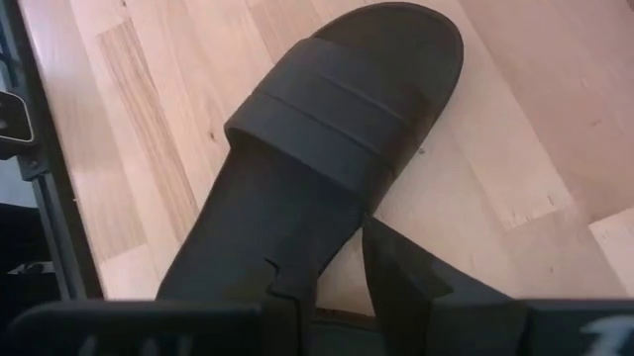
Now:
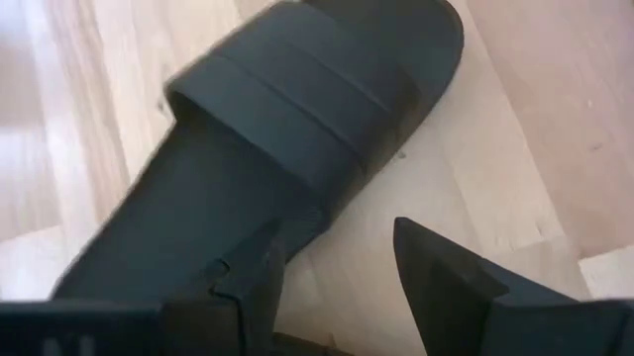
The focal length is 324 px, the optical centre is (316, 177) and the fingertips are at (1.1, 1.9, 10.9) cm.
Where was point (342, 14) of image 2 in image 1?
[353, 43]
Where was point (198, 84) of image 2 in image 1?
[251, 119]
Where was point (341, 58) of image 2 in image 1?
[359, 81]
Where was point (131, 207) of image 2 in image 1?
[203, 224]
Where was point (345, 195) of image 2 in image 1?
[380, 193]
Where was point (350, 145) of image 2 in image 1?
[377, 153]
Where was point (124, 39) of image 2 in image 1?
[173, 82]
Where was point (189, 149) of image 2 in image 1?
[246, 171]
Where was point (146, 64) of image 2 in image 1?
[193, 100]
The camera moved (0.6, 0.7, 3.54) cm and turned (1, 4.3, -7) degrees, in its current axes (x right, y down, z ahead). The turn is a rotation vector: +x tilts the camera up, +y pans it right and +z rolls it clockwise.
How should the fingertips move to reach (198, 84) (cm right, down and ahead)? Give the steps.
In image 1: (251, 119)
Lens distortion: small
With the camera's turn undone = (251, 119) rotated by (-1, -4.3, 7) degrees = (233, 115)
Parallax in x = 233 - 198 = 35 px
Pixels from centre = 233 - 316 = -83 px
Depth = (focal length · move right - pixels from centre · move ahead) / parallax = (324 · 0.6 - (-83) · 3.54) / 35 = (194.4 - (-293.82)) / 35 = 488.22 / 35 = 13.9 cm
Right of the camera = (x - centre x) · depth / focal length = (198 - 316) · 13.9 / 324 = -5.1 cm
Down from the camera = (y - centre y) · depth / focal length = (84 - 177) · 13.9 / 324 = -4.0 cm
Offset = (right, down, depth) - fingertips = (-5.1, -4.0, 13.9) - (1.1, 1.9, 10.9) = (-6.2, -5.9, 3.0) cm
Between the fingers? no
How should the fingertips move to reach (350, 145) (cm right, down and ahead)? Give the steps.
In image 1: (377, 153)
Lens distortion: small
With the camera's turn undone = (377, 153) rotated by (-1, -4.3, 7) degrees = (354, 165)
Parallax in y = 165 - 145 = 20 px
Pixels from centre = 165 - 177 = -12 px
Depth = (focal length · move down - pixels from centre · move ahead) / parallax = (324 · 0.7 - (-12) · 3.54) / 20 = (226.8 - (-42.48)) / 20 = 269.28 / 20 = 13.5 cm
Right of the camera = (x - centre x) · depth / focal length = (350 - 316) · 13.5 / 324 = 1.4 cm
Down from the camera = (y - centre y) · depth / focal length = (145 - 177) · 13.5 / 324 = -1.3 cm
Offset = (right, down, depth) - fingertips = (1.4, -1.3, 13.5) - (1.1, 1.9, 10.9) = (0.3, -3.2, 2.6) cm
Between the fingers? no
